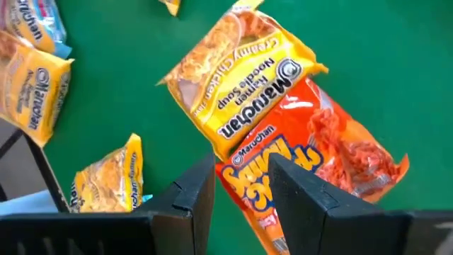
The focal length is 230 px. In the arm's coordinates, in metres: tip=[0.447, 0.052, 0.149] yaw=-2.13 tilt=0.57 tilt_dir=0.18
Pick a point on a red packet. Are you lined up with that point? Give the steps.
Red packet: pixel (327, 150)
Going straight down, the gripper lands at: (289, 152)
Error right in the picture ≈ 0.036 m
Error up in the picture ≈ 0.004 m
Picture right, in the arm's axes = (cos(yaw), sin(yaw)) = (cos(-2.13), sin(-2.13)) = (-0.531, -0.848)
Picture up, in the arm's axes = (-sin(yaw), cos(yaw)) = (0.848, -0.531)
Move = error right * picture right + error up * picture up = 0.036 * (-0.531, -0.848) + 0.004 * (0.848, -0.531) = (-0.016, -0.033) m
Target = tip + move = (0.447, 0.052) + (-0.016, -0.033) = (0.431, 0.019) m
Length of the move = sqrt((-0.016)^2 + (-0.033)^2) = 0.037 m
Lined up (within 0.02 m)? 0.037 >= 0.02, so no
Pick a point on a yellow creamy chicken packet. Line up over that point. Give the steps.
Yellow creamy chicken packet: pixel (239, 86)
Going straight down, the gripper lands at: (289, 152)
Error right in the picture ≈ -0.043 m
Error up in the picture ≈ 0.064 m
Picture right, in the arm's axes = (cos(yaw), sin(yaw)) = (cos(-2.13), sin(-2.13)) = (-0.531, -0.848)
Picture up, in the arm's axes = (-sin(yaw), cos(yaw)) = (0.848, -0.531)
Move = error right * picture right + error up * picture up = -0.043 * (-0.531, -0.848) + 0.064 * (0.848, -0.531) = (0.077, 0.002) m
Target = tip + move = (0.447, 0.052) + (0.077, 0.002) = (0.524, 0.054) m
Length of the move = sqrt(0.077^2 + 0.002^2) = 0.077 m
Lined up before moving (within 0.02 m)? 0.077 >= 0.02, so no
